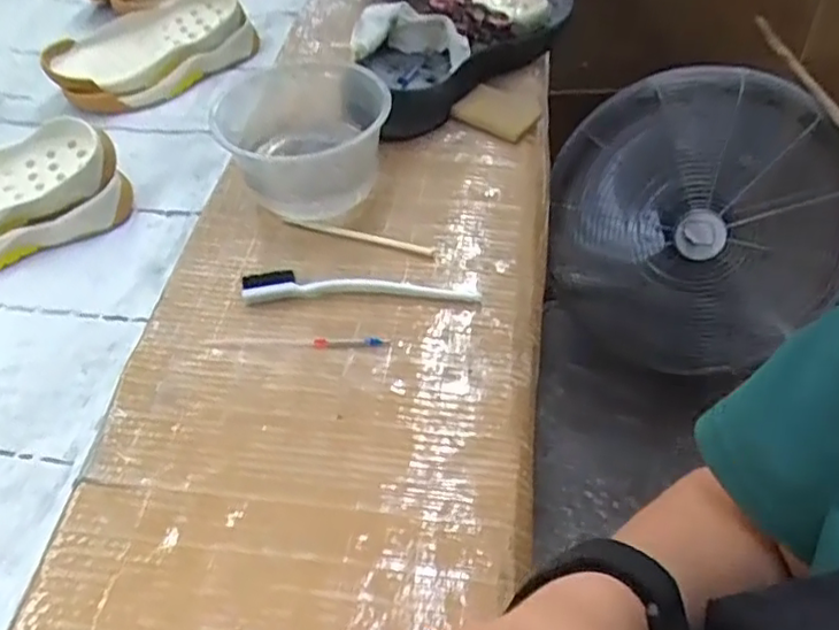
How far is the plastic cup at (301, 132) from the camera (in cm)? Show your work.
Edges: (209, 113), (389, 113)
Actual size across the view: about 14.6 cm
Size in the image = 389 - 209 = 180 px
Focal length: about 700 px
Distance from the camera = focal length * actual size / size in the image = 700 * 14.6 / 180 = 56.8 cm
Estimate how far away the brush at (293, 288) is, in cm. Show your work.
Edges: (242, 291), (477, 291)
Actual size across the view: about 17.0 cm
Size in the image = 477 - 242 = 235 px
Distance from the camera = focal length * actual size / size in the image = 700 * 17.0 / 235 = 50.6 cm
